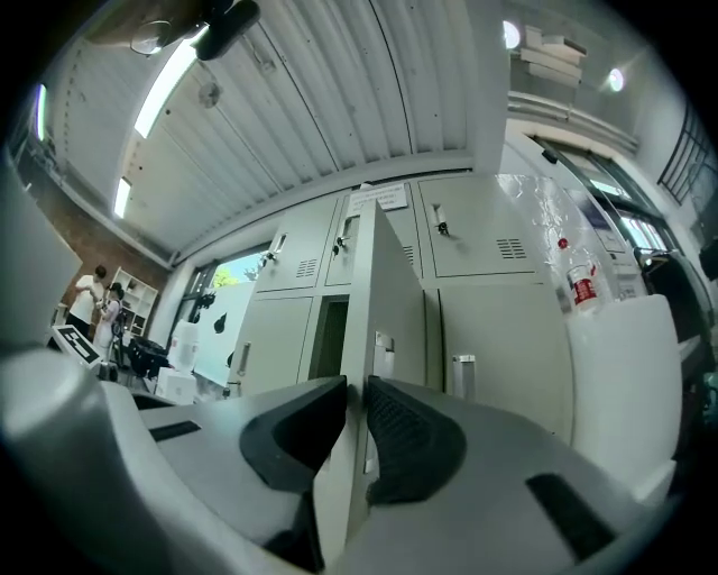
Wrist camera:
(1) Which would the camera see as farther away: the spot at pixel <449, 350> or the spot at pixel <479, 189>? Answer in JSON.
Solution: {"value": "spot at pixel <479, 189>"}
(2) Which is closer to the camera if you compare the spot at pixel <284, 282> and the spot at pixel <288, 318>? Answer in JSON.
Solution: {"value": "spot at pixel <288, 318>"}
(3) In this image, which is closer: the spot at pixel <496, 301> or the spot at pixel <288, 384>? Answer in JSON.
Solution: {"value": "spot at pixel <496, 301>"}
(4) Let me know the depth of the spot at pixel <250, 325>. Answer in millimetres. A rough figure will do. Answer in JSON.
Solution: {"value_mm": 504}
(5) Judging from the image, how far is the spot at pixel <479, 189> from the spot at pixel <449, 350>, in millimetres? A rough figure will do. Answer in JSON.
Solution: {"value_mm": 542}
